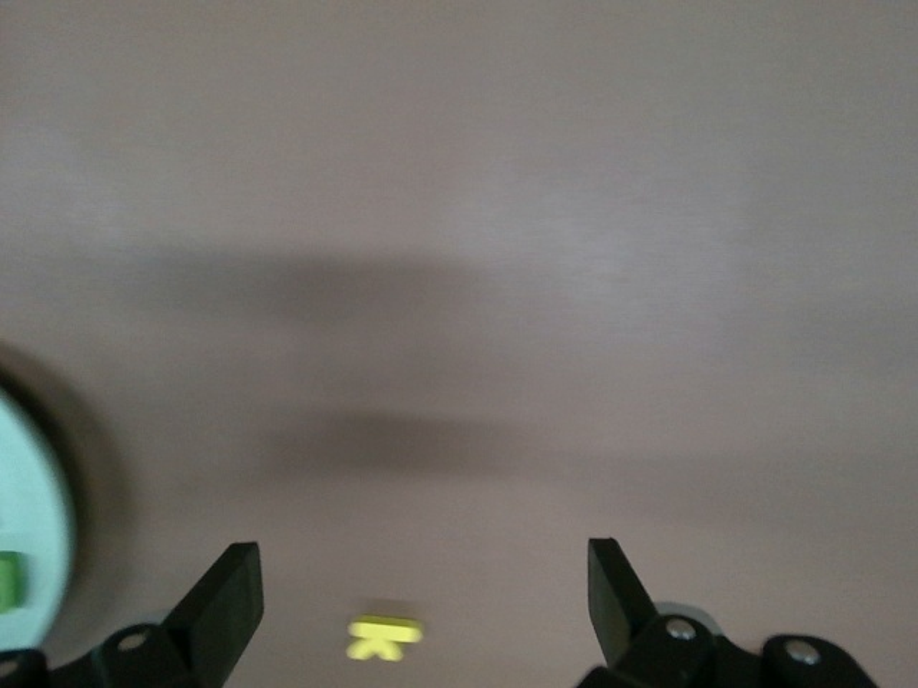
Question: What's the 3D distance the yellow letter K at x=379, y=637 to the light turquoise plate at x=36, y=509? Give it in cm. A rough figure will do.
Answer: about 19 centimetres

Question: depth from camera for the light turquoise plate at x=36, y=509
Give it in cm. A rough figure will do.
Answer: about 28 centimetres

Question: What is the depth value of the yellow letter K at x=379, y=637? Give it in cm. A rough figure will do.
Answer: about 29 centimetres

